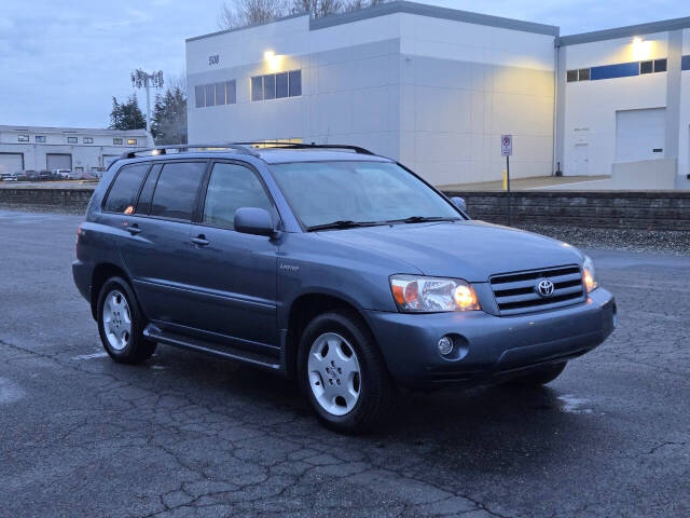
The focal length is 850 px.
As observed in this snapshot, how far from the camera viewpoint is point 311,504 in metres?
4.08

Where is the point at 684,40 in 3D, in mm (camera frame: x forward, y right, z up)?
(46188, 18496, 11909)

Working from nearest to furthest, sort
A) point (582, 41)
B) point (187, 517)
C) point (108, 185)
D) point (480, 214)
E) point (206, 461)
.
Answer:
point (187, 517)
point (206, 461)
point (108, 185)
point (480, 214)
point (582, 41)

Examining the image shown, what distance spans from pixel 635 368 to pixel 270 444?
322 centimetres

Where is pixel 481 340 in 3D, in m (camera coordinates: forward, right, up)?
(4.63, 0.75, -0.45)

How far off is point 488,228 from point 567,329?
112 cm

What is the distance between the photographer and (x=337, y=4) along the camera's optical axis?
73188 mm

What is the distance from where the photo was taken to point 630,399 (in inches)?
228

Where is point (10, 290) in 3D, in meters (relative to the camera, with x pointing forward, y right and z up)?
(11.62, -4.59, -0.44)

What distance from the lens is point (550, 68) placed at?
171 ft

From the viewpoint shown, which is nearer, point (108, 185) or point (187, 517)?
point (187, 517)

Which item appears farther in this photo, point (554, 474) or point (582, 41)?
point (582, 41)

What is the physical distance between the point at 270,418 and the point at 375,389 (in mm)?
999

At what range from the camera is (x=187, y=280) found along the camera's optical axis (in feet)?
20.7

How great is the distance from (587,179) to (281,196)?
1757 inches

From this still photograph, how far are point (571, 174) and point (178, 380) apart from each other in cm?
4838

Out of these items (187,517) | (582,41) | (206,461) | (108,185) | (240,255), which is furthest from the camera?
(582,41)

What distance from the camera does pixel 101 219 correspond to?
296 inches

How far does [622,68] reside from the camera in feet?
162

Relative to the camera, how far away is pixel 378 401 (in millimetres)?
4898

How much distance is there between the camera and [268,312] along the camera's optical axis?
5.55 meters

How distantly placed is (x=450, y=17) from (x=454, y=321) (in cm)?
4458
